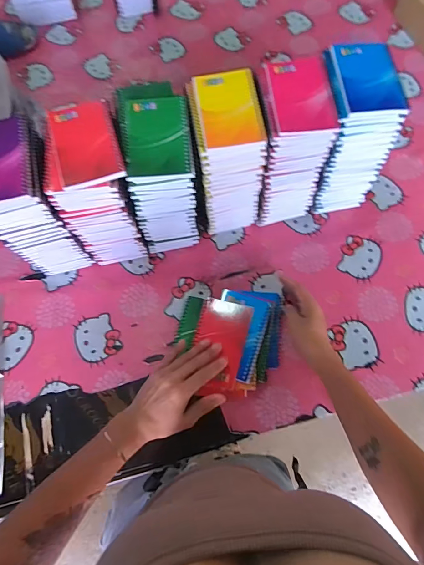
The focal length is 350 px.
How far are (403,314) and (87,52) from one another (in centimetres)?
93.6

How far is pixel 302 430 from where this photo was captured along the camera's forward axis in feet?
4.544

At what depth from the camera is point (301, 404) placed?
559 mm

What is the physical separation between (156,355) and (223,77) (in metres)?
0.438

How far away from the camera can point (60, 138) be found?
18.76 inches

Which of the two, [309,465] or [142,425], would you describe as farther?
[309,465]

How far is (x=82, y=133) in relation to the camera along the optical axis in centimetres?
48.3

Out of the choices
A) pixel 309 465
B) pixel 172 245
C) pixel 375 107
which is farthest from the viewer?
pixel 309 465

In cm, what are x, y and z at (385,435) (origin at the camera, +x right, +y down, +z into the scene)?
(21.6, 19.1, 44.2)

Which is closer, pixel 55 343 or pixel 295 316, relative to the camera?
pixel 295 316

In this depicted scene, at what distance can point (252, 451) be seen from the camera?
53.64 inches

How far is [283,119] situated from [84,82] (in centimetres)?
61.6

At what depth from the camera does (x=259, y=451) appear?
4.518 ft

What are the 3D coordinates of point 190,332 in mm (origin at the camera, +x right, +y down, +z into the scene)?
(-35, 80, 571)

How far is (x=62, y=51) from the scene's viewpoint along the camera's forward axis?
0.887 meters

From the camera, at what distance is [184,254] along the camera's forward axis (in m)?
0.662

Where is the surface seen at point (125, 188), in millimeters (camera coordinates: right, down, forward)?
(-119, -128, 487)

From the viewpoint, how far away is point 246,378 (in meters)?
0.540

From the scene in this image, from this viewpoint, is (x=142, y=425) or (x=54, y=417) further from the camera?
(x=54, y=417)

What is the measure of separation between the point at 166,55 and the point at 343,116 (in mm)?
578

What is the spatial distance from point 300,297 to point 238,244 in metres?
0.177

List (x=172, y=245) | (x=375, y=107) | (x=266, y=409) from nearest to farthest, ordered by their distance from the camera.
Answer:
(x=375, y=107), (x=266, y=409), (x=172, y=245)

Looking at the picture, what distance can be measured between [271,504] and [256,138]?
0.417 metres
